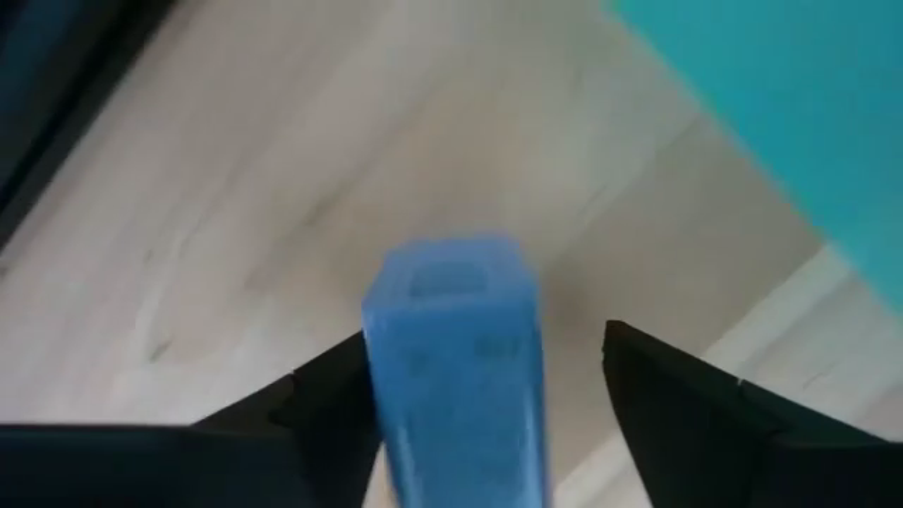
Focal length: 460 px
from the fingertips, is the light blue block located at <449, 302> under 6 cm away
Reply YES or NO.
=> YES.
